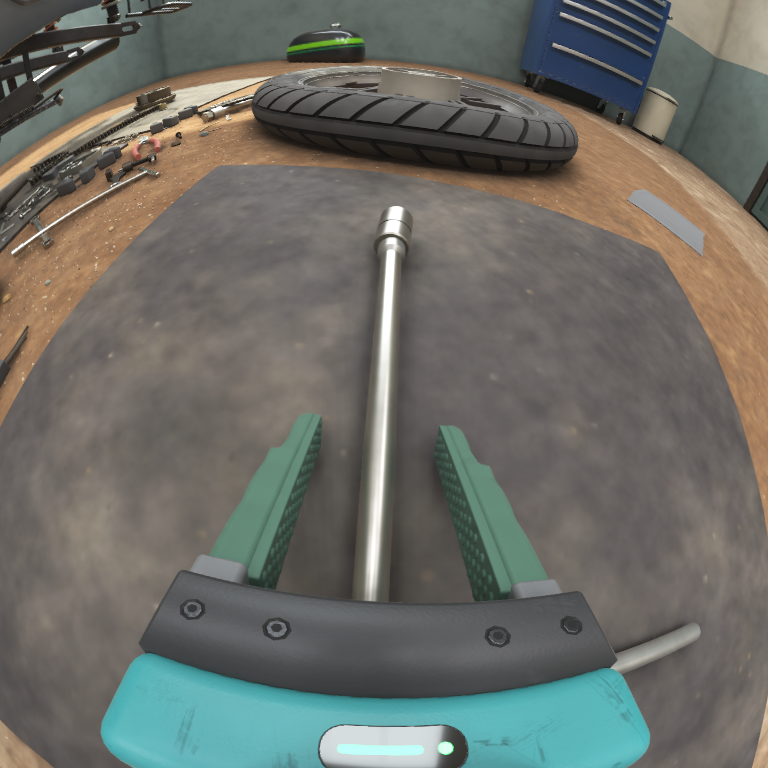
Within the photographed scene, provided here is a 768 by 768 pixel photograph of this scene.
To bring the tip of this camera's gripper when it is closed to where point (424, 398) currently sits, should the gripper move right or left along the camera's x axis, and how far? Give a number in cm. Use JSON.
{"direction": "right", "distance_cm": 2.4}

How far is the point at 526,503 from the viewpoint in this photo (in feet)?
0.522

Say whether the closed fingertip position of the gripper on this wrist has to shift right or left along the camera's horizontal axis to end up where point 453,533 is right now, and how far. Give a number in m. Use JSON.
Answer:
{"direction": "right", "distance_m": 0.034}

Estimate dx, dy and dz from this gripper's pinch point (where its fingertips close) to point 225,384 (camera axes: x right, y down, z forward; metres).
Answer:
(-0.086, -0.024, 0.017)

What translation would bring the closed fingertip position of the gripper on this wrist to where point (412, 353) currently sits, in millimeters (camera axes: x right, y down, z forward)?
(19, -43, 40)

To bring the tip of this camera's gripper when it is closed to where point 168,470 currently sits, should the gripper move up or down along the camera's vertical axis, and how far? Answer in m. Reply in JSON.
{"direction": "down", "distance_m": 0.019}

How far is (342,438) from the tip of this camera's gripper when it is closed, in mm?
19

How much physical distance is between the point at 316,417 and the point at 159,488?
0.295 ft

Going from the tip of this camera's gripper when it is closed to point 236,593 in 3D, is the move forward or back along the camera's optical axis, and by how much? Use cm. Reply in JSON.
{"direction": "back", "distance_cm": 11.5}

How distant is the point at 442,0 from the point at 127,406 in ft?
8.788

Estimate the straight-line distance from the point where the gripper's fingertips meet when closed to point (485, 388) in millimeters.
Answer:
71

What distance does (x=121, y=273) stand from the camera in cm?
23.4

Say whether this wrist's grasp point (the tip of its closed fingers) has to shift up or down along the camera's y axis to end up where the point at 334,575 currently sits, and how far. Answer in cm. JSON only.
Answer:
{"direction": "down", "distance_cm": 5.7}

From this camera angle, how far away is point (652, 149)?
44.21 inches

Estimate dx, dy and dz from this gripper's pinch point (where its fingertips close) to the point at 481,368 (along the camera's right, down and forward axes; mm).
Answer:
(60, -34, 38)

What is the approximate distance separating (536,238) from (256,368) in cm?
28.1

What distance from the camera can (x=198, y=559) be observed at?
6.5cm

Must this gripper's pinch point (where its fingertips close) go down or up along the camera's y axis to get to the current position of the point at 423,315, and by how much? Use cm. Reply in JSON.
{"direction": "up", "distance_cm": 6.9}

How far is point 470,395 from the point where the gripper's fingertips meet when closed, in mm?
60

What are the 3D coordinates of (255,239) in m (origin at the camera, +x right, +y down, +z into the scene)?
(-0.106, -0.120, 0.263)
